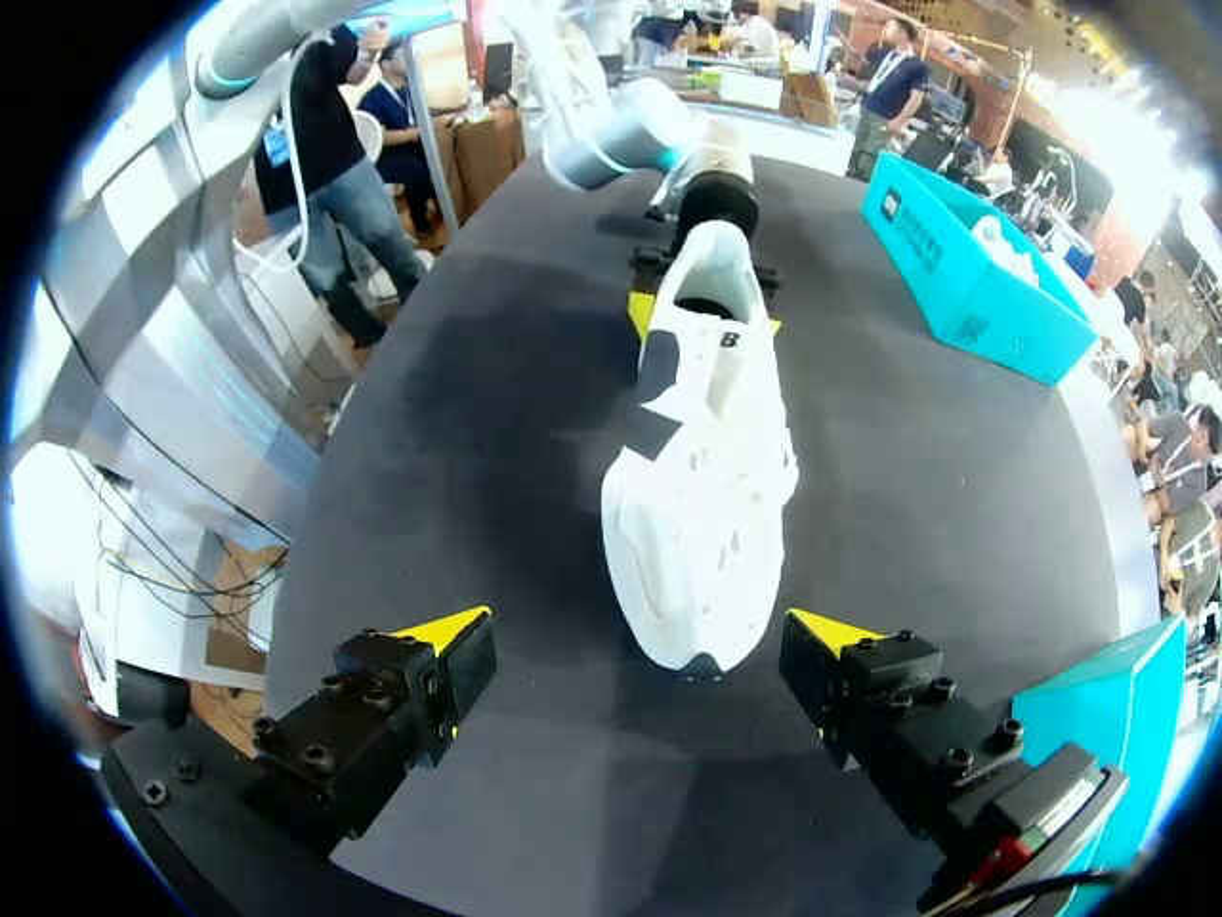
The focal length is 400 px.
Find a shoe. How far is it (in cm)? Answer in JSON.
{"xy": [701, 478], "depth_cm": 20.1}
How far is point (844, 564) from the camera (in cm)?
26.0
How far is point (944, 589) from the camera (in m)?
0.247
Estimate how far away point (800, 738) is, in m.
0.204
